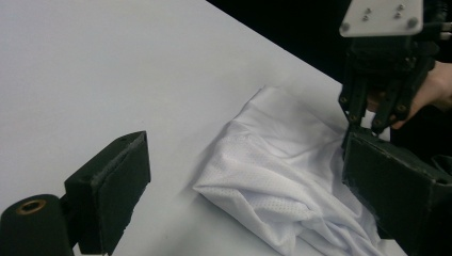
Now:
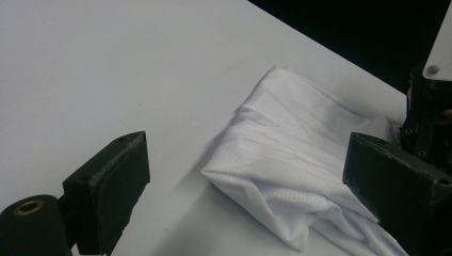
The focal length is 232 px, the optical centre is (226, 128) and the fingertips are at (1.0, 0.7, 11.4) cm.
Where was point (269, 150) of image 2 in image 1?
[256, 162]
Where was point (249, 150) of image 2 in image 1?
[239, 161]
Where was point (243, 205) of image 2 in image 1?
[233, 214]
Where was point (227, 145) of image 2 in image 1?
[218, 157]
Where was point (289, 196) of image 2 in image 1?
[276, 207]
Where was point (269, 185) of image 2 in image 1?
[257, 194]
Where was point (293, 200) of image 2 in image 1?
[280, 210]
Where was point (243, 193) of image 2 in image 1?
[232, 204]
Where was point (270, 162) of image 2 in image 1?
[257, 173]
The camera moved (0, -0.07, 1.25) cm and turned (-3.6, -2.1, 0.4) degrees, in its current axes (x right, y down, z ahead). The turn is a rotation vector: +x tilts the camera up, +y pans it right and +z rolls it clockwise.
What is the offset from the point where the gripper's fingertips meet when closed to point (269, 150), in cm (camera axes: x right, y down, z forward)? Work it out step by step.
Same point in image 1: (256, 162)
Lens distortion: small
With the camera's turn undone = (256, 162) rotated by (3.6, 2.1, -0.4) degrees = (265, 147)
Disparity in x = 265 − 269 = -4 px, too small to triangulate
Depth by eye ≈ 16.6 cm
Right of the camera = (x − centre x) × depth / focal length = (269 − 226) × 16.6 / 232 = 3.1 cm
Down from the camera = (y − centre y) × depth / focal length = (150 − 128) × 16.6 / 232 = 1.6 cm
From the fingertips = (right, down, depth) − fingertips = (3.1, 1.6, 16.6) − (1.0, 0.7, 11.4) = (2.1, 0.9, 5.2) cm
Would closing now pinch that exact spot? no
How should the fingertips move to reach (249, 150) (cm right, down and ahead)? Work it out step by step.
Same point in image 1: (239, 161)
Lens distortion: small
With the camera's turn undone = (239, 161) rotated by (3.6, 2.1, -0.4) degrees = (248, 146)
Disparity in y = 146 − 150 = -4 px, too small to triangulate
Depth by eye ≈ 16.2 cm
Right of the camera = (x − centre x) × depth / focal length = (249 − 226) × 16.2 / 232 = 1.6 cm
Down from the camera = (y − centre y) × depth / focal length = (150 − 128) × 16.2 / 232 = 1.5 cm
From the fingertips = (right, down, depth) − fingertips = (1.6, 1.5, 16.2) − (1.0, 0.7, 11.4) = (0.6, 0.8, 4.8) cm
Would closing now pinch that exact spot? no
